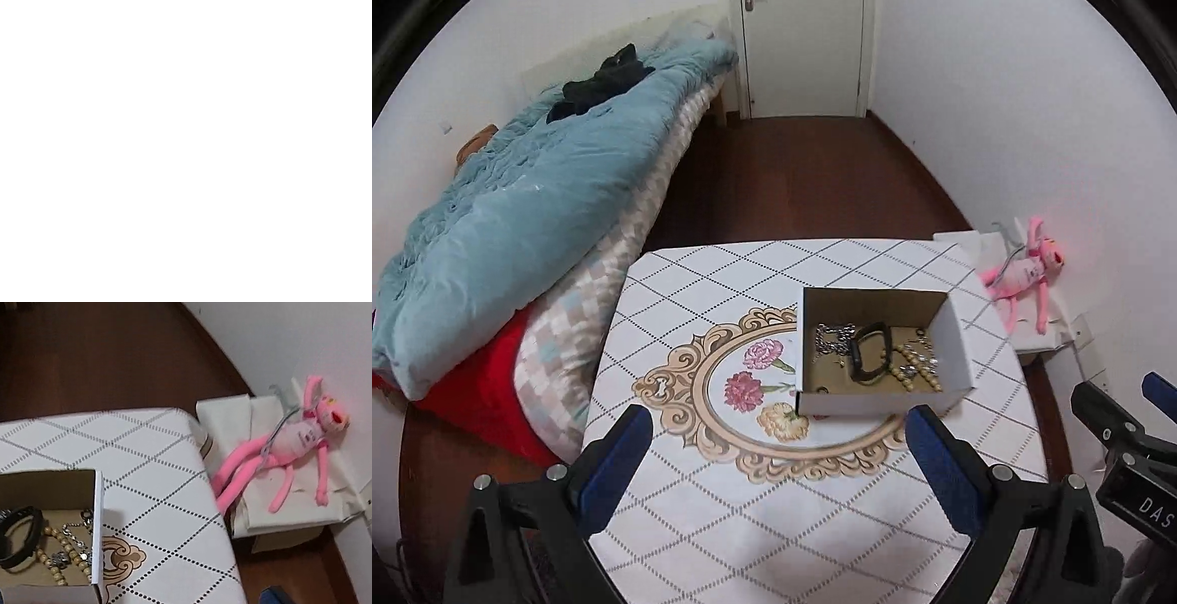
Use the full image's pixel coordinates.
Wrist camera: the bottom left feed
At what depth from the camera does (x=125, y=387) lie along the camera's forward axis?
4.043ft

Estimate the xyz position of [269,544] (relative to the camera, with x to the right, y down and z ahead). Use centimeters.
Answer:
(21.1, 21.5, 72.2)

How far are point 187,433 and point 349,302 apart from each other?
57.6 cm

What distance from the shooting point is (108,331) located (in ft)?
5.152

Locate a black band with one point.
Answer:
(13,540)

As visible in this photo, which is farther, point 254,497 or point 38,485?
point 254,497

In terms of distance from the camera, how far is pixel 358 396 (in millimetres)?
673

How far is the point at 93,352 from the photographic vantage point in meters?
1.391

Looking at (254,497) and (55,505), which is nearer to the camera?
(55,505)

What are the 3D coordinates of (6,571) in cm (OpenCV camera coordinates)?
(-18.5, 12.1, 26.7)

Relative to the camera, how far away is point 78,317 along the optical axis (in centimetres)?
166.5

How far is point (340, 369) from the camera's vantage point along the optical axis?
721mm

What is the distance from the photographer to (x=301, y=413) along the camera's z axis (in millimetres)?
773

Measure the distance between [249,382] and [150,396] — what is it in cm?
39.6

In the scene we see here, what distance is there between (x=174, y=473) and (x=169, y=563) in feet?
0.395

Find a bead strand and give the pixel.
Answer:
(68, 549)

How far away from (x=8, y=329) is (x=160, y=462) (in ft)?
5.501

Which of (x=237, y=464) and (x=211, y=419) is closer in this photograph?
(x=237, y=464)

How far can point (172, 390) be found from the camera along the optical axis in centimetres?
126.3
